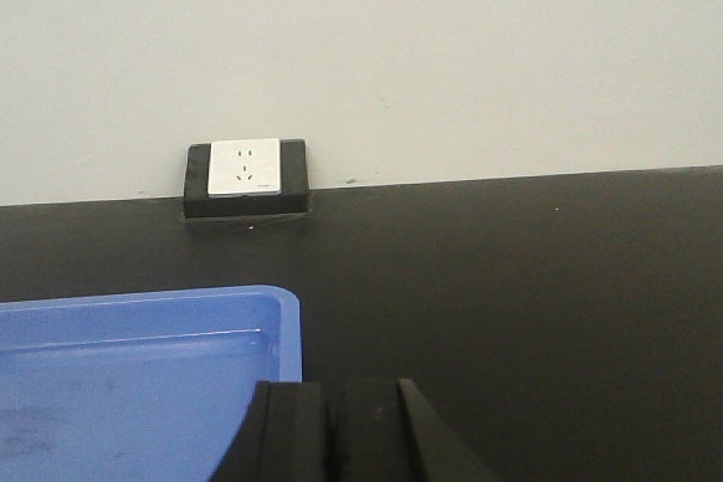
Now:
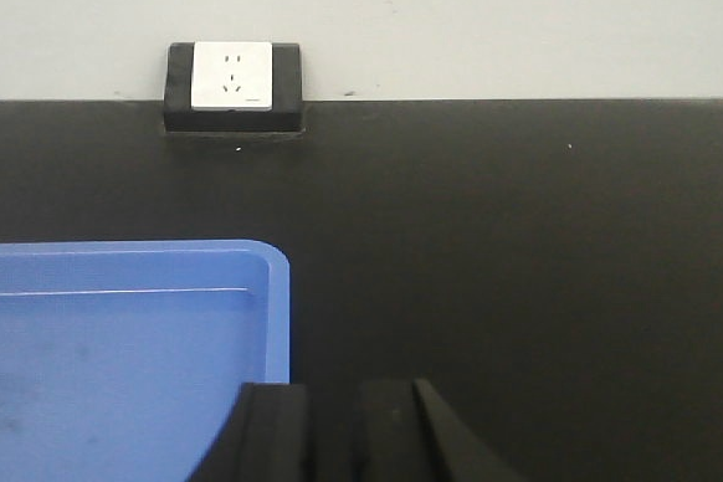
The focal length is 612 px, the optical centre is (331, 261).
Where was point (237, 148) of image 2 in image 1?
[250, 227]
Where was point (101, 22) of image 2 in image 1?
[129, 133]
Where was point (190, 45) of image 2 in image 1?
[207, 145]
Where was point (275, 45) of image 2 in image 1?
[282, 141]
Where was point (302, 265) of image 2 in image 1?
[311, 307]
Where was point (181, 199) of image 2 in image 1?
[200, 267]
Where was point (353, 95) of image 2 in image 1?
[354, 182]
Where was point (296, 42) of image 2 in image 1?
[301, 138]
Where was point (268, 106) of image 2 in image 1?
[278, 190]
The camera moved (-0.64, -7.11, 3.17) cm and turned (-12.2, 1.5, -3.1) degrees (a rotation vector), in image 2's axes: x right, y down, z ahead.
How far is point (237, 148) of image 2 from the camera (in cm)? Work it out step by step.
In image 1: (250, 227)
Lens distortion: small
With the camera's turn undone = (250, 227) rotated by (12.2, -1.5, 3.1) degrees = (236, 87)
Shift in y = 87 - 148 = -61 px
Pixels from centre = 87 - 261 = -174 px
Depth = (focal length × move down - pixels from centre × move ahead) / shift = (612 × (-7.11) - (-174) × 3.17) / (-61) = (-4351.32 - (-551.58)) / (-61) = -3799.74 / (-61) = 62.3 cm
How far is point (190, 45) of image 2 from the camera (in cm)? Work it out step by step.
In image 1: (207, 145)
Lens distortion: small
With the camera's turn undone = (207, 145) rotated by (12.2, -1.5, 3.1) degrees = (192, -7)
Shift in y = -7 - 45 = -52 px
Pixels from centre = -7 - 261 = -268 px
Depth = (focal length × move down - pixels from centre × move ahead) / shift = (612 × (-7.11) - (-268) × 3.17) / (-52) = (-4351.32 - (-849.56)) / (-52) = -3501.76 / (-52) = 67.3 cm
